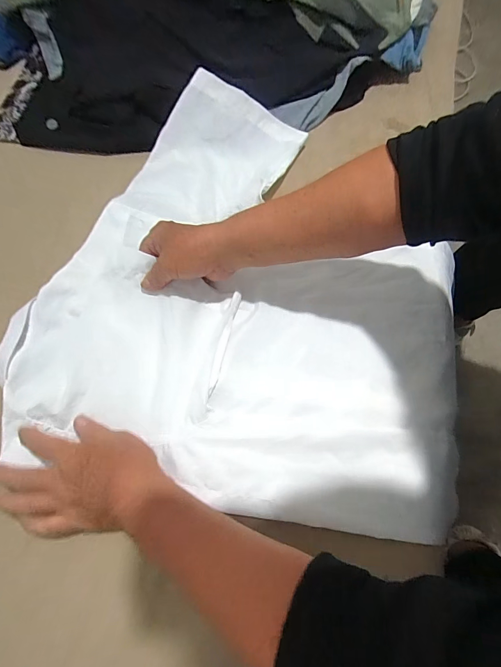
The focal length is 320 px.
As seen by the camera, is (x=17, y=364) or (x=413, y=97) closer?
(x=17, y=364)

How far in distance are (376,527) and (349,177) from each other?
0.364 m

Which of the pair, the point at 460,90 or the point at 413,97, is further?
the point at 460,90

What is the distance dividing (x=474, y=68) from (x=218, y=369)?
132.7cm

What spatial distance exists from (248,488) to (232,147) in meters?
0.505

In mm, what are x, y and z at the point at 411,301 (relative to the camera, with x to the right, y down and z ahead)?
(223, -40, 427)

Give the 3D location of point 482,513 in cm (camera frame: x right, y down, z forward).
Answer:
(52.8, 41.1, 62.4)

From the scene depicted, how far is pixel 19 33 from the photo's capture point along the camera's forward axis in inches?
26.44

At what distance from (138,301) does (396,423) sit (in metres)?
0.359

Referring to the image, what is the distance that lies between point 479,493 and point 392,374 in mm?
536

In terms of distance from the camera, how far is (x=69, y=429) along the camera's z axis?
0.409 metres

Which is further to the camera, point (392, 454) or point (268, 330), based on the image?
point (268, 330)

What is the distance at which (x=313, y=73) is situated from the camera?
555 mm

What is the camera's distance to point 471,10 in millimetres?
1126

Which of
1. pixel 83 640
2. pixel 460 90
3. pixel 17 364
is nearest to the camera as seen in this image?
pixel 83 640

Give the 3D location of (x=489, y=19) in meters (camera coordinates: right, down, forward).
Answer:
(0.785, -0.999, 1.111)

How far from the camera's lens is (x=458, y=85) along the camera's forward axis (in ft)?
3.491

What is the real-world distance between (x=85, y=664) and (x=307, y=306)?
0.476 metres

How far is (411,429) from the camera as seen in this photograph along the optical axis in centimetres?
35.7

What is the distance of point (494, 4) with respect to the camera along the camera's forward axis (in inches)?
44.54

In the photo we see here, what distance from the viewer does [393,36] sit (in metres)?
0.555

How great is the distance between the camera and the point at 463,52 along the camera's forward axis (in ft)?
3.561

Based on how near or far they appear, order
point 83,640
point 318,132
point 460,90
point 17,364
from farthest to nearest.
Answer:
point 460,90
point 318,132
point 17,364
point 83,640
